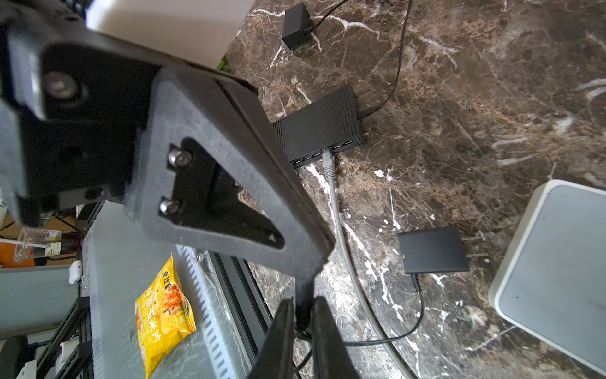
- With respect to the gripper's fingertips, which is farther: the black switch located at x=319, y=123 or the adapter located at x=432, y=251?
= black switch
- Which way should the gripper move sideways to get away from the grey plug located at x=327, y=162, left or right?
= left
- On the screen, which way vertically is the grey plug located at x=327, y=162 from the adapter located at x=432, y=251? Up or down?
= up
